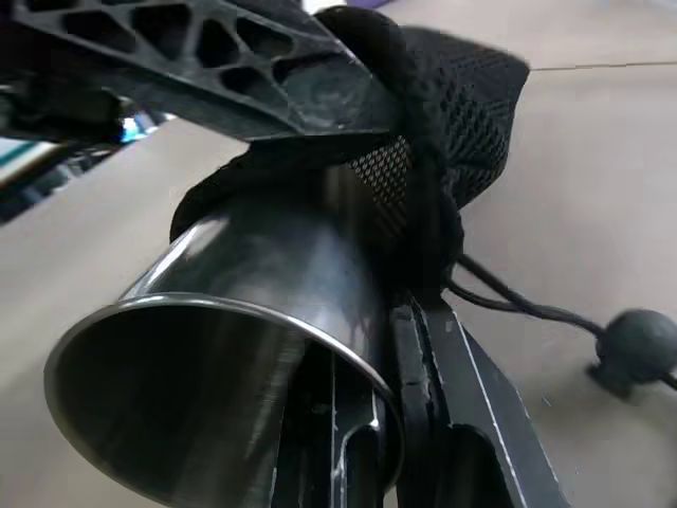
camera to the surface at (285, 283) distance pls
[cm] No need to be exact. Tell me briefly. Answer: That's 6 cm.
Depth to the surface at (341, 402), please. [cm] No need to be exact. Tell me briefly. Answer: About 6 cm.
Estimate the true distance between the surface at (260, 121) and the surface at (341, 402). [cm] No need to be exact. Tell me briefly. Answer: 5 cm or so.
What's the camera depth reading for the surface at (333, 405)? [cm] No need to be exact. Tell me briefly. Answer: 6 cm from the camera.
What's the distance from my viewpoint to the surface at (505, 391)? [cm] No need to be exact. Tell me briefly. Answer: 6 cm or so.
What's the z-distance of the surface at (287, 47) from the camera? [cm] No need to be exact. Tell me briefly. Answer: 7 cm.
I'm checking: the surface at (260, 121) further than 11 cm from the camera? Answer yes or no. Answer: No
